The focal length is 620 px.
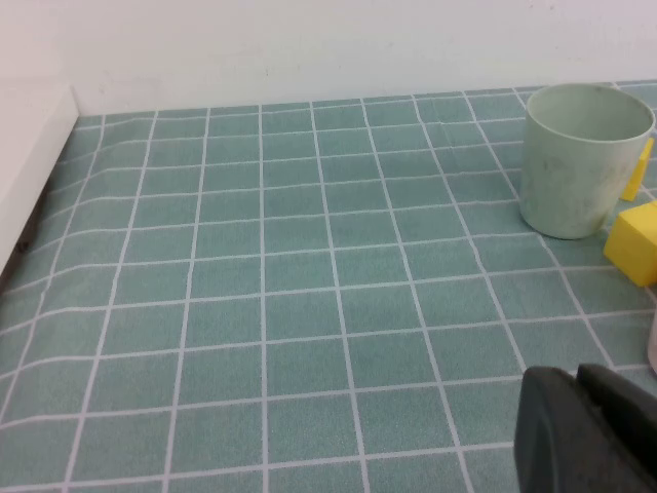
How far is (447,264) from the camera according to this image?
16.86 inches

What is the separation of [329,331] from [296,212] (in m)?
0.13

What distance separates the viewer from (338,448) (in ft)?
1.06

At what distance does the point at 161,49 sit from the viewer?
585 millimetres

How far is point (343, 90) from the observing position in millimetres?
623

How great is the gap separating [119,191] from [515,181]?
0.32 metres

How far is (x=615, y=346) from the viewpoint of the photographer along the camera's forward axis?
0.37 meters

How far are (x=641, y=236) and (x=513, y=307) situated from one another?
0.09 meters

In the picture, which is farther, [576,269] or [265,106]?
[265,106]

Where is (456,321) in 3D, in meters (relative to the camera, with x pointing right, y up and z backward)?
(0.077, -0.042, -0.387)

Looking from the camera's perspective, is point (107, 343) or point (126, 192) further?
point (126, 192)

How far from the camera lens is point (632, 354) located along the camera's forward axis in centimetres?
36.4

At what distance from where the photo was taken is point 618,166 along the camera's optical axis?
0.40 meters

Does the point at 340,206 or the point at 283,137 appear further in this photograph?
the point at 283,137

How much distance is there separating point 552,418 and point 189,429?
27.3 cm

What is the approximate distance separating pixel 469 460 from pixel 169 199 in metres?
0.31

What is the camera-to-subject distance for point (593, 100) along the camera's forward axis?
43.5 cm

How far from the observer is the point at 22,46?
0.57 metres

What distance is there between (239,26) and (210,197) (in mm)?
182

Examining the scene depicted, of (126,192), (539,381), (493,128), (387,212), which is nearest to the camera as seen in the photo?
(539,381)

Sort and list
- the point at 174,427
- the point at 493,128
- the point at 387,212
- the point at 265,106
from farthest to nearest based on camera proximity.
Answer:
the point at 265,106, the point at 493,128, the point at 387,212, the point at 174,427

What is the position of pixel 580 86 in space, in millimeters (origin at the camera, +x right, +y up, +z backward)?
(172, 115, -434)

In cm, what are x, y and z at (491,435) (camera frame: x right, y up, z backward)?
(8.3, -9.5, -32.6)
